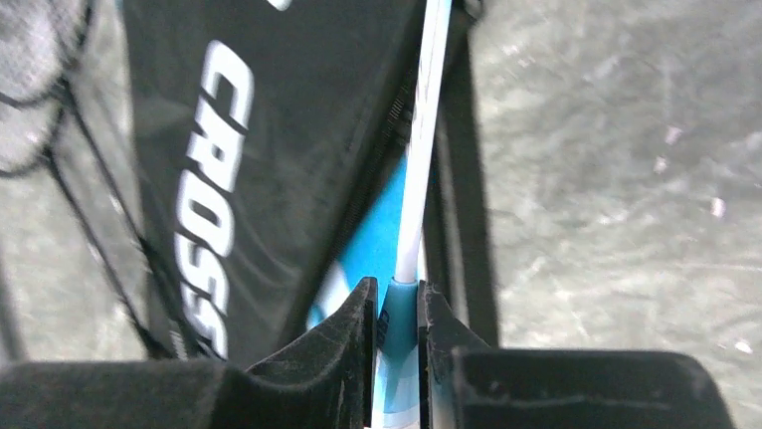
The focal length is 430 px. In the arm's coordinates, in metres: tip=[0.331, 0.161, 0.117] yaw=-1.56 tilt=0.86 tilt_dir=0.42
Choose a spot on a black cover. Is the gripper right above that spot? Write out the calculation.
Black cover: at (325, 52)
Spot straight below the gripper: (486, 252)
Error right in the picture ≈ -0.085 m
Error up in the picture ≈ 0.111 m
Picture right, in the arm's axes = (cos(yaw), sin(yaw)) = (cos(-1.56), sin(-1.56)) = (0.011, -1.000)
Picture up, in the arm's axes = (-sin(yaw), cos(yaw)) = (1.000, 0.011)
Move = error right × picture right + error up × picture up = -0.085 × (0.011, -1.000) + 0.111 × (1.000, 0.011) = (0.110, 0.086) m
New position = tip + move = (0.331, 0.161) + (0.110, 0.086) = (0.441, 0.247) m
Distance to move = √(0.110² + 0.086²) = 0.140 m
Lined up (within 0.02 m)? 0.140 ≥ 0.02, so no
